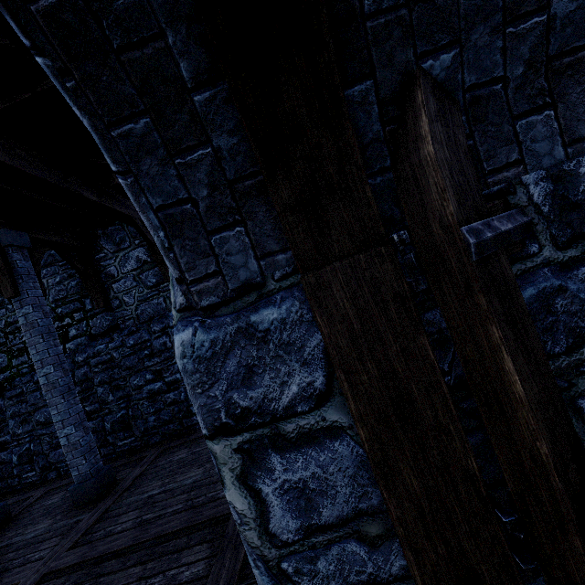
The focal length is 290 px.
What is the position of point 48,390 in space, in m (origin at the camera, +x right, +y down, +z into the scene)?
(-4.66, 1.88, 5.59)

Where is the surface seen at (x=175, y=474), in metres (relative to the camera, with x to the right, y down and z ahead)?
(-2.13, 3.31, 5.31)

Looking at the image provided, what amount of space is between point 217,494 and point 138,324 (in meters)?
5.39

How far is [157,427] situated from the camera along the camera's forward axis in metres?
7.49

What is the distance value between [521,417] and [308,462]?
839 mm

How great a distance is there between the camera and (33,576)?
3.82 metres

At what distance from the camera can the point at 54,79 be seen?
100 cm

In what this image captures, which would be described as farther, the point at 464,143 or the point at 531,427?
the point at 464,143

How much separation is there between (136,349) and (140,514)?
4.16m

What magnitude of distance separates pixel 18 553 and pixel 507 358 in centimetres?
731

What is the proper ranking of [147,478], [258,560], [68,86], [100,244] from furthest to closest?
[100,244] > [147,478] > [258,560] > [68,86]

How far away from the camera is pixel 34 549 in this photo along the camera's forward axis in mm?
4539

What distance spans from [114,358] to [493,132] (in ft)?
29.1

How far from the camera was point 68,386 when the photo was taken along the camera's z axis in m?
5.77

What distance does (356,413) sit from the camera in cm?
125

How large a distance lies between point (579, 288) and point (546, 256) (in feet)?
0.61

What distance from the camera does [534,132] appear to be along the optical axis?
1200 mm

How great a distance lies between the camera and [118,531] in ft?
13.7

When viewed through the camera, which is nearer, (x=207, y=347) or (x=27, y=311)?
(x=207, y=347)

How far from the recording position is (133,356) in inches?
302

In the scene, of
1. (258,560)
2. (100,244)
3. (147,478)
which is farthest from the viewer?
(100,244)

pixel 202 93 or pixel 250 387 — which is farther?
pixel 250 387

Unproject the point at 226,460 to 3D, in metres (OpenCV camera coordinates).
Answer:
(-0.30, 0.76, 1.33)
